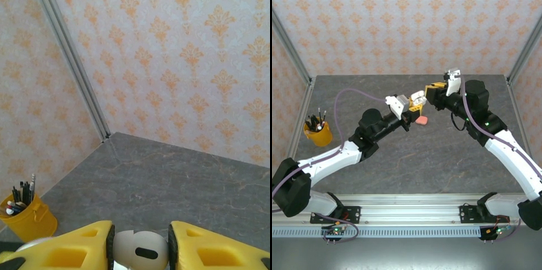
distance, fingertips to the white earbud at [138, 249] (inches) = 0.4
